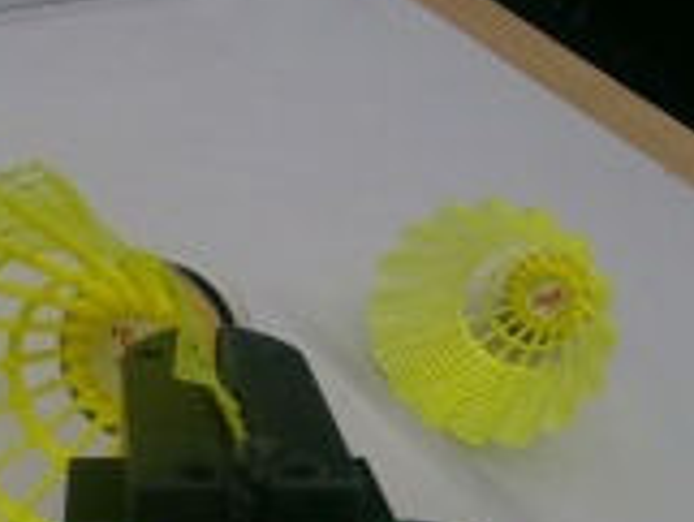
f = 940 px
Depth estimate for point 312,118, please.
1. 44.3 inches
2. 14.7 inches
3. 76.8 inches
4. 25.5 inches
2
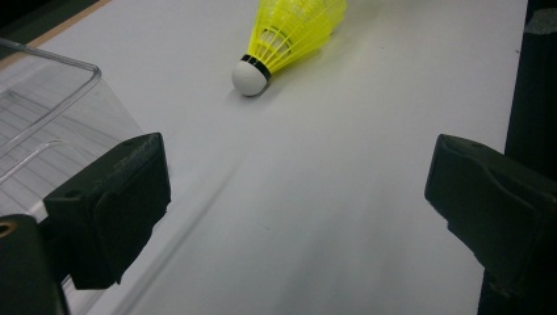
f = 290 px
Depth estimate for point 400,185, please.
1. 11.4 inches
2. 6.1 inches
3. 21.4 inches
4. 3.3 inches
2
